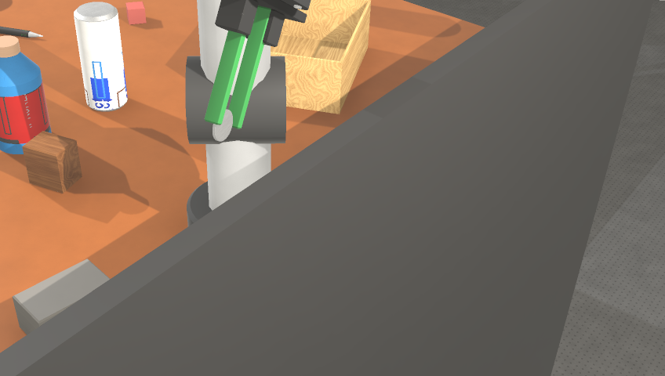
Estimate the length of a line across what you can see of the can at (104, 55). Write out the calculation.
True size ~ 5.2 cm
Opposite edges: (80, 59), (122, 53)
Size in the image = sqrt((122 - 80)**2 + (59 - 53)**2) = 42 px
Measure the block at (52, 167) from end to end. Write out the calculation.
True size ~ 6.8 cm
Opposite edges: (47, 132), (56, 191)
Size in the image = sqrt((56 - 47)**2 + (191 - 132)**2) = 60 px
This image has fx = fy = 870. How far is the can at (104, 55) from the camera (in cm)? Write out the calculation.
Distance = focal length * true size / size in the image = 870 * 5.2 / 42 = 107.7 cm
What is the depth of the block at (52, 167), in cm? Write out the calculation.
Distance = focal length * true size / size in the image = 870 * 6.8 / 60 = 98.6 cm
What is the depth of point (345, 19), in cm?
129.2
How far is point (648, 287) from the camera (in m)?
2.185
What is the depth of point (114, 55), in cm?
109.3
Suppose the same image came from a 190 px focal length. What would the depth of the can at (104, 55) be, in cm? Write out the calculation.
Distance = focal length * true size / size in the image = 190 * 5.2 / 42 = 23.5 cm
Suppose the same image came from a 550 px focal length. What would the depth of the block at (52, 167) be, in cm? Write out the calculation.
Distance = focal length * true size / size in the image = 550 * 6.8 / 60 = 62.3 cm
